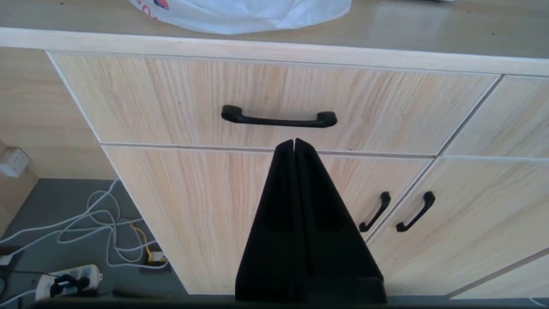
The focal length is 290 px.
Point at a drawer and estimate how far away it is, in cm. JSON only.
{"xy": [153, 99], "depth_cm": 26.6}
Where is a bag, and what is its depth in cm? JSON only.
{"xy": [214, 16], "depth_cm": 23.2}
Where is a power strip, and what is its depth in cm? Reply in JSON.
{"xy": [88, 270], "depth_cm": 97.8}
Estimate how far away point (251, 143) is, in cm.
31.7
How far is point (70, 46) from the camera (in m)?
0.24
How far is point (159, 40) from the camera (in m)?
0.23
